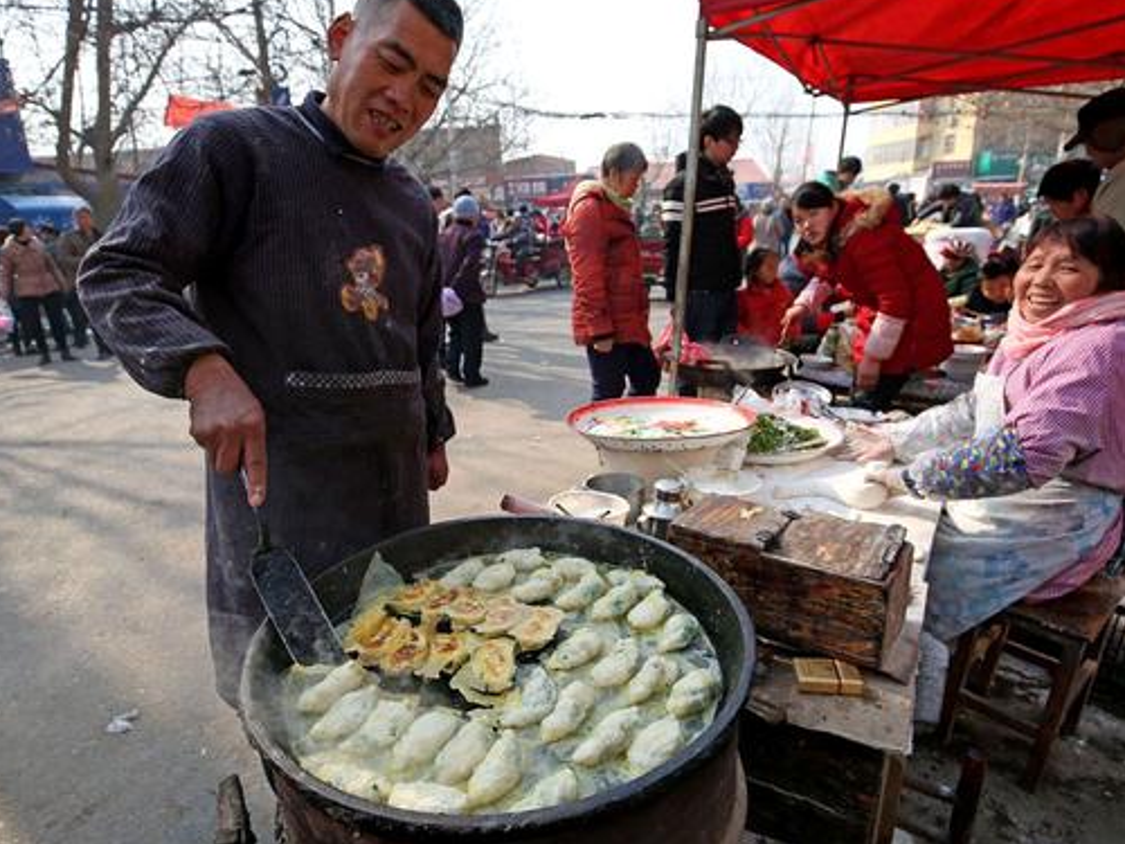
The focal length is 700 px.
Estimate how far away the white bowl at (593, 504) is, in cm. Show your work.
Endpoints: (548, 498), (630, 512)
True size ≈ 29.5 cm
Size in the image = sqrt((630 - 548)^2 + (512 - 498)^2) = 83 px
Distance = focal length * true size / size in the image = 700 * 29.5 / 83 = 248.8 cm
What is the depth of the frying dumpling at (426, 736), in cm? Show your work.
Endpoints: (449, 709), (396, 772)
True size ≈ 16.0 cm
Size in the image = sqrt((449 - 396)^2 + (772 - 709)^2) = 82 px
Distance = focal length * true size / size in the image = 700 * 16.0 / 82 = 136.6 cm
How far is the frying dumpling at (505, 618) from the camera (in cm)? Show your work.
Endpoints: (474, 629), (528, 607)
True size ≈ 14.2 cm
Size in the image = sqrt((528 - 474)^2 + (629 - 607)^2) = 58 px
Distance = focal length * true size / size in the image = 700 * 14.2 / 58 = 171.4 cm
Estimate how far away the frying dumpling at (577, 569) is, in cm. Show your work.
Endpoints: (552, 568), (596, 568)
True size ≈ 12.3 cm
Size in the image = 596 - 552 = 44 px
Distance = focal length * true size / size in the image = 700 * 12.3 / 44 = 195.7 cm
